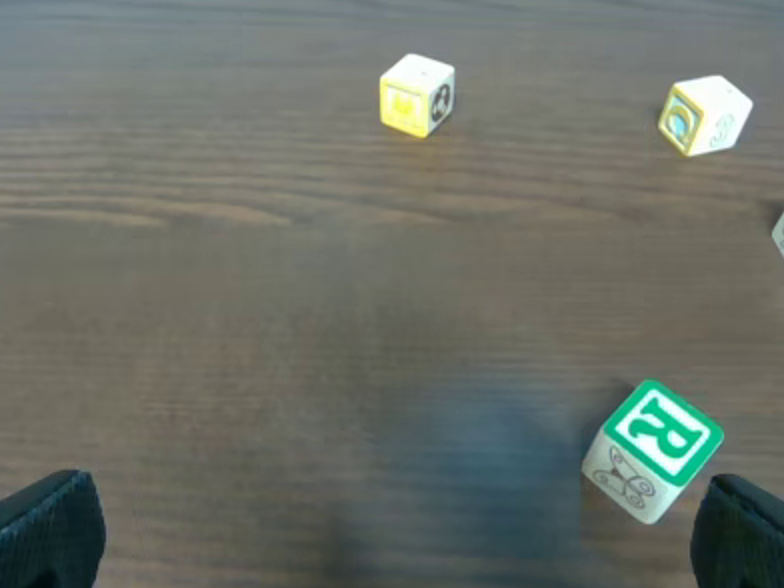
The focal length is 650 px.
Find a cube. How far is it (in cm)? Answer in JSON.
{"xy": [417, 85], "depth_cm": 34.1}
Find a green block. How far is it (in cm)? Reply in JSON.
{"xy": [671, 437], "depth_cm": 20.7}
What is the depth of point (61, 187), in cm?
33.1
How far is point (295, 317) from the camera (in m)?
0.276
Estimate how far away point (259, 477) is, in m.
0.228
